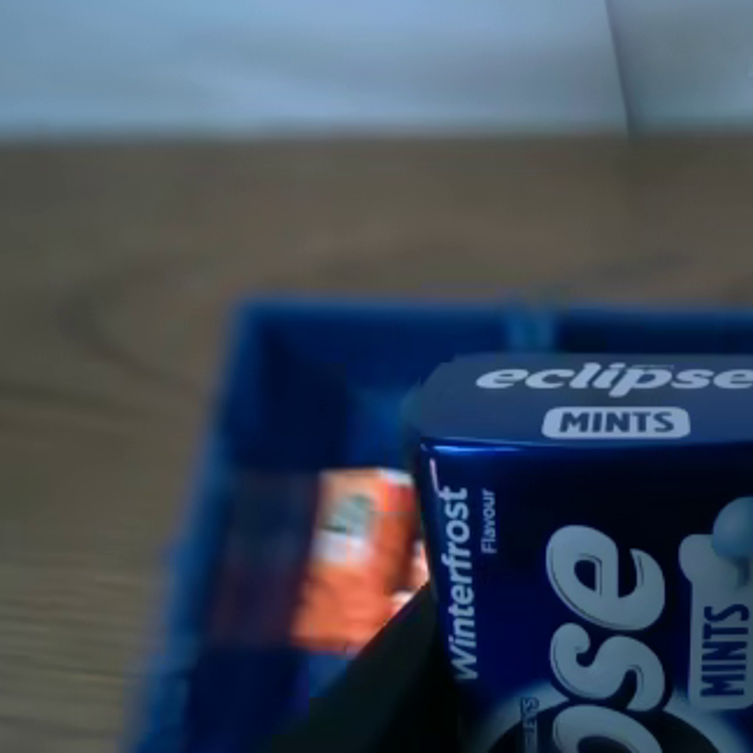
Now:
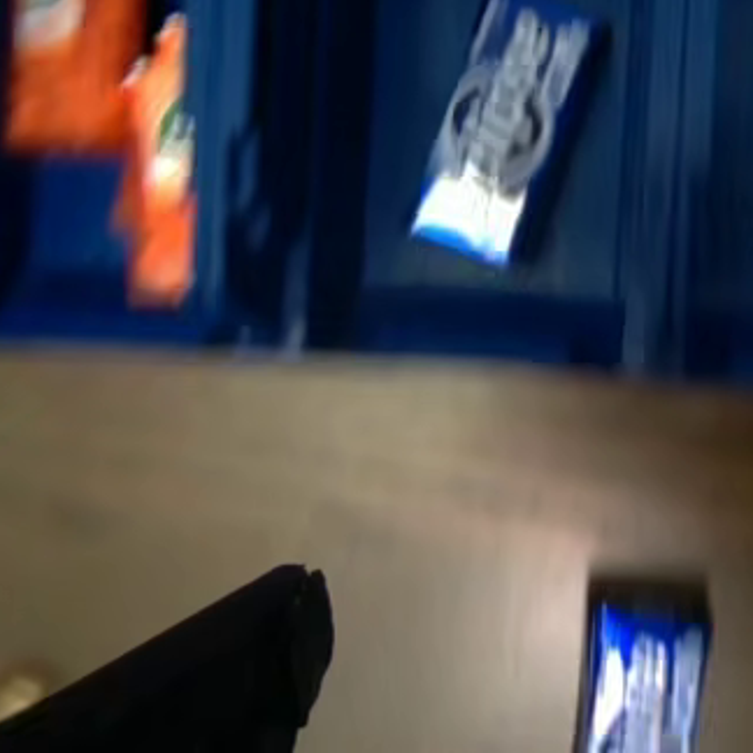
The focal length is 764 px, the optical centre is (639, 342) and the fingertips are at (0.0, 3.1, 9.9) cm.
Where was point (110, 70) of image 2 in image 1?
[385, 585]
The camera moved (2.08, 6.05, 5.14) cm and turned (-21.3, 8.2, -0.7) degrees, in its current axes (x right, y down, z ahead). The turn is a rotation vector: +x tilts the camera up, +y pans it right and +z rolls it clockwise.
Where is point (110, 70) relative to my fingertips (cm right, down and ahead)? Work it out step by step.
Match in image 1: (385, 585)
Lens distortion: small
With the camera's turn undone = (385, 585) rotated by (21.3, -8.2, 0.7) degrees = (270, 294)
Parallax in y = 294 - 70 = 224 px
Pixels from centre = 294 - 342 = -48 px
Depth = (focal length · move down - pixels from centre · move ahead) / parallax = (764 · 6.05 - (-48) · 5.14) / 224 = (4622.2 - (-246.72)) / 224 = 4868.92 / 224 = 21.7 cm
Right of the camera ≈ -15.2 cm
Down from the camera ≈ -7.8 cm
Offset = (right, down, depth) - fingertips = (-15.2, -7.8, 21.7) - (0.0, 3.1, 9.9) = (-15.2, -10.9, 11.8) cm
If I closed now, would that point be between the fingertips? no
